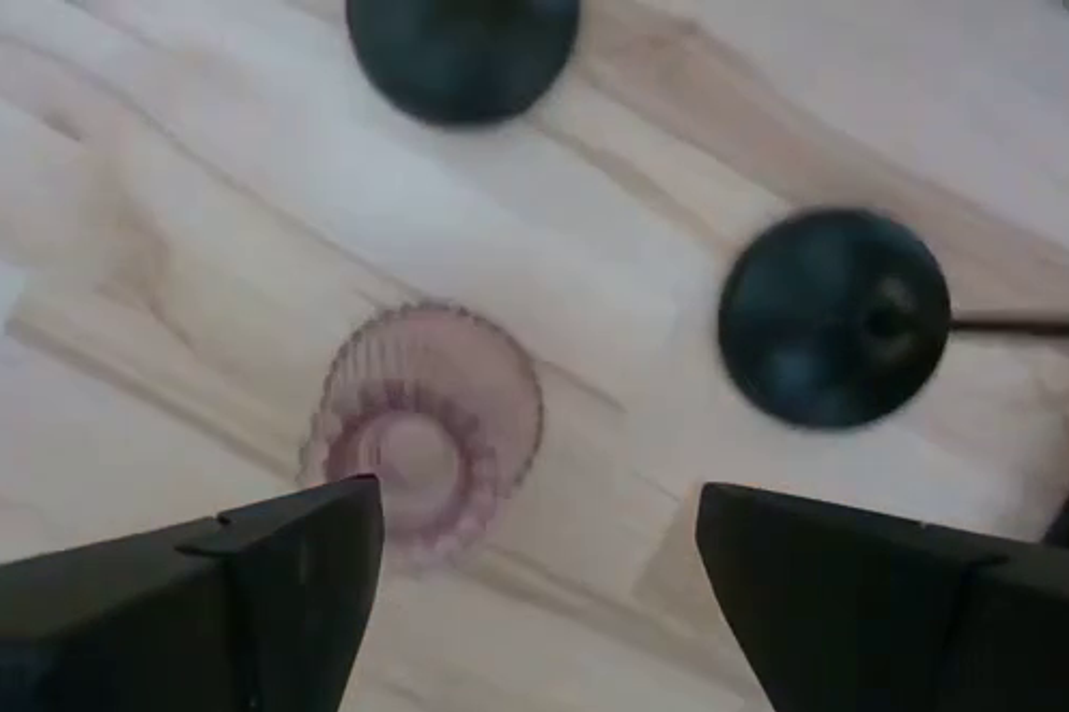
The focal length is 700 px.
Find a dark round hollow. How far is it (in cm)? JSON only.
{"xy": [833, 315], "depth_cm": 20.2}
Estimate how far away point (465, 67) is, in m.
0.196
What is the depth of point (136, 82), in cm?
20.8
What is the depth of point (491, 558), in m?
0.221
